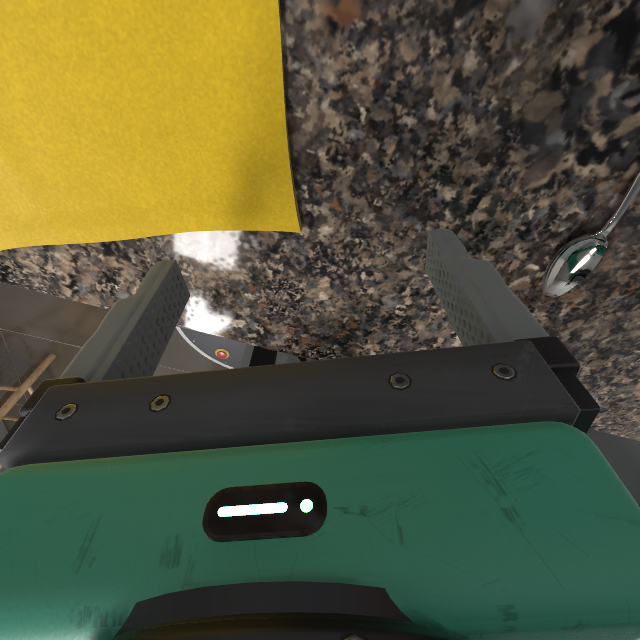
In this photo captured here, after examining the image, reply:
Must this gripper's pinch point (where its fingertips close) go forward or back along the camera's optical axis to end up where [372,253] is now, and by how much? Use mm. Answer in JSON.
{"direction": "forward", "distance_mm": 64}

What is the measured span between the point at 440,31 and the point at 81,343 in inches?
73.23

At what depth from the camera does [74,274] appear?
0.25m

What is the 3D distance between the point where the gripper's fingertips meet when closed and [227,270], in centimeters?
9.5

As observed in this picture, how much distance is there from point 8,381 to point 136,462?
7.743 feet

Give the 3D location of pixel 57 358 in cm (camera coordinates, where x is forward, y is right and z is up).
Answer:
(168.7, -124.0, -18.2)

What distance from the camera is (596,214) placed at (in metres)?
0.20

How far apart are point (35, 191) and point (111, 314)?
13.8cm

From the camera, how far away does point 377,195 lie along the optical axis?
20.3 cm

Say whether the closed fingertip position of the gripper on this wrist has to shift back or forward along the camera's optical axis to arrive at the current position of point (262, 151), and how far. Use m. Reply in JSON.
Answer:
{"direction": "forward", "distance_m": 0.023}

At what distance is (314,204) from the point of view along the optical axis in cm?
20.8

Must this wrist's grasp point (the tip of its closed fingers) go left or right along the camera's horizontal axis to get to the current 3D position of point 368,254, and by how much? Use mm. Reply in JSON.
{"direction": "right", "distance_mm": 39}

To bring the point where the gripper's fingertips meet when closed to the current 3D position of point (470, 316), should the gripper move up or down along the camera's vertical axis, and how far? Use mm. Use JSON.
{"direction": "down", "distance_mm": 24}

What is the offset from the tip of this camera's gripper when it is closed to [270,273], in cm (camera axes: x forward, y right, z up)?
(7.7, -2.5, 0.6)

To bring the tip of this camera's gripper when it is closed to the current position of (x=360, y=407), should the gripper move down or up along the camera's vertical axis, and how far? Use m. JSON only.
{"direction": "down", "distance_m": 0.042}

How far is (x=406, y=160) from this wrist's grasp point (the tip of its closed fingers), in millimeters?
85

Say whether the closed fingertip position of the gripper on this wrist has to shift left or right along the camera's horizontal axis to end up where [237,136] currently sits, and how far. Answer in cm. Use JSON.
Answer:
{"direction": "left", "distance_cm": 3.4}

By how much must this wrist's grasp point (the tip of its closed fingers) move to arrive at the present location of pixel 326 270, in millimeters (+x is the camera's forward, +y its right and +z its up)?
(74, 12, 7)

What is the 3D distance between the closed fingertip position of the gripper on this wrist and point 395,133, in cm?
8.6

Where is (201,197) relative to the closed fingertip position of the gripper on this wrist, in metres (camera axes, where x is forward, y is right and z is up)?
(0.041, -0.060, 0.045)
